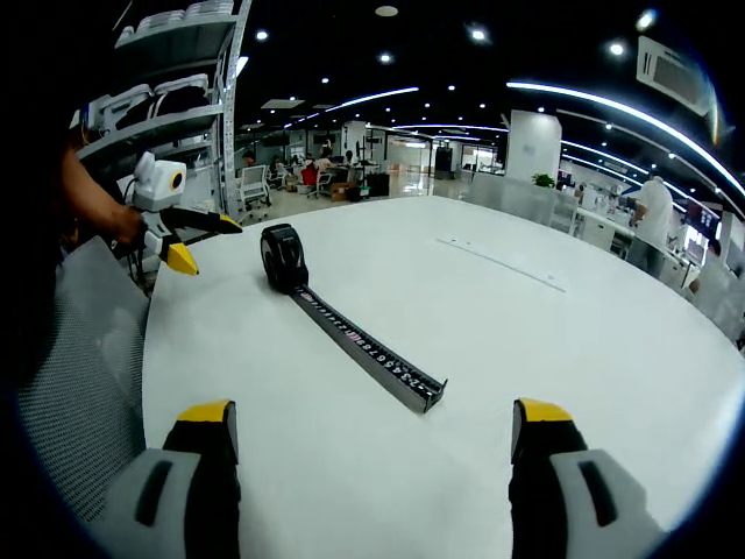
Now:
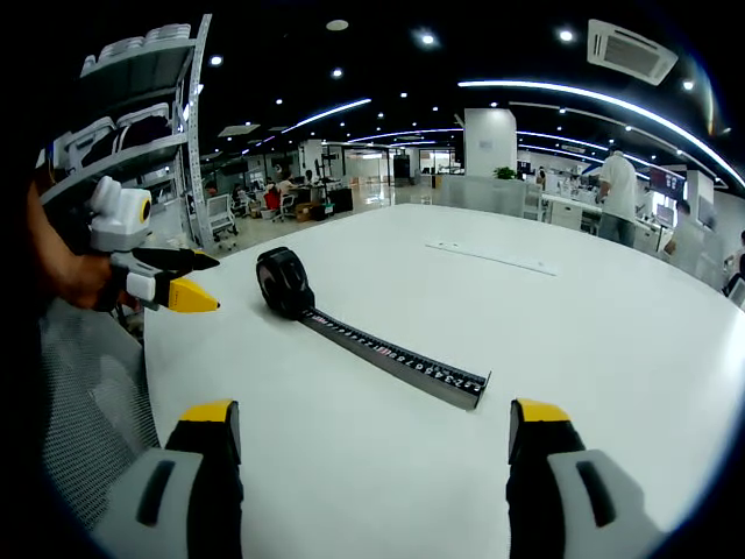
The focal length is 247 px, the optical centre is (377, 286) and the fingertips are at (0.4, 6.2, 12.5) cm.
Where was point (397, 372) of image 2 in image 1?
[361, 360]
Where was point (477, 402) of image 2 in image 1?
[427, 407]
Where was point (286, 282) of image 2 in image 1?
[282, 258]
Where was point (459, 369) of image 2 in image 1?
[419, 370]
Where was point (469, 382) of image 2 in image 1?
[423, 385]
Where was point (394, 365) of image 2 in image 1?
[359, 352]
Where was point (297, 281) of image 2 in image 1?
[292, 258]
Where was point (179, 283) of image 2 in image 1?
[175, 248]
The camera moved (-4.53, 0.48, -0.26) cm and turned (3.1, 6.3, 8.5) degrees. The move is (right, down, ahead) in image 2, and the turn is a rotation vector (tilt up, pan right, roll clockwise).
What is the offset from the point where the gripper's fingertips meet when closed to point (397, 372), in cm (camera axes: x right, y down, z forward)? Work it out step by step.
In image 1: (361, 360)
Lens distortion: small
Without the rotation = (361, 360) rotated by (-3.1, -6.3, -8.5) degrees = (346, 379)
Shift in x = 346 - 397 = -51 px
Pixels from centre = 346 - 377 = -31 px
Depth = (focal length · move right - pixels from centre · move ahead) / shift = (247 · (-4.53) - (-31) · (-0.26)) / (-51) = (-1118.91 - 8.06) / (-51) = -1126.97 / (-51) = 22.1 cm
Right of the camera ≈ 1.9 cm
Down from the camera ≈ 8.0 cm
Offset = (right, down, depth) - fingertips = (1.9, 8.0, 22.1) - (0.4, 6.2, 12.5) = (1.5, 1.8, 9.6) cm
Between the fingers? no
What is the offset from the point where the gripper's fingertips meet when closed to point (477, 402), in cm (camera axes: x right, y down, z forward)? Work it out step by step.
In image 1: (427, 407)
Lens distortion: too large to triangulate
Depth ≈ 17.1 cm
Right of the camera ≈ 8.1 cm
Down from the camera ≈ 9.3 cm
Offset = (right, down, depth) - fingertips = (8.1, 9.3, 17.1) - (0.4, 6.2, 12.5) = (7.7, 3.1, 4.6) cm
Between the fingers? no
